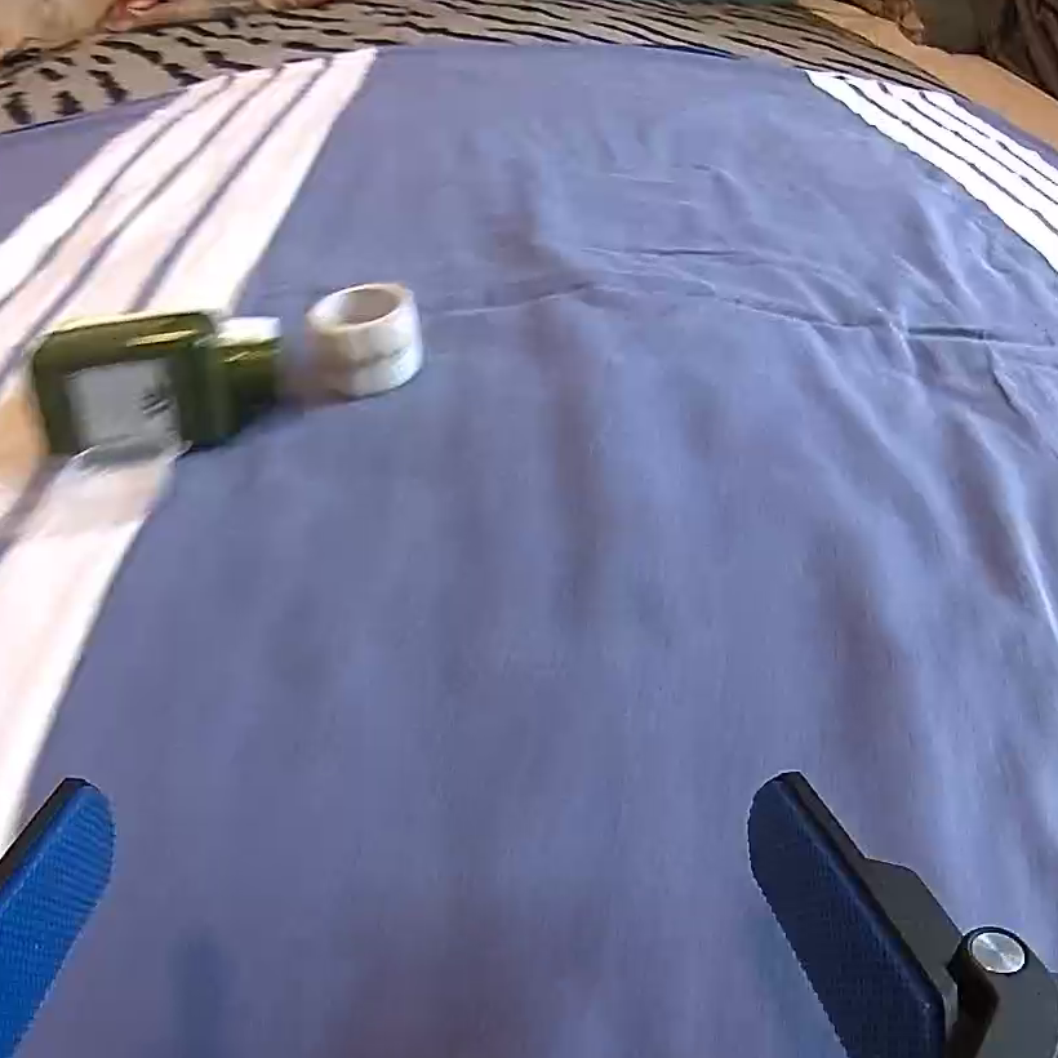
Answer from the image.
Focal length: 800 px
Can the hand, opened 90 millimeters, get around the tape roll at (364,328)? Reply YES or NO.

YES.

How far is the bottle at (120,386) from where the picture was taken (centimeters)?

The depth is 22.6 centimeters.

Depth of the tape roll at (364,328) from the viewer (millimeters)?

235 millimeters.

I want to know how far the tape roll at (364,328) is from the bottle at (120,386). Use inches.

Just about 3.0 inches.

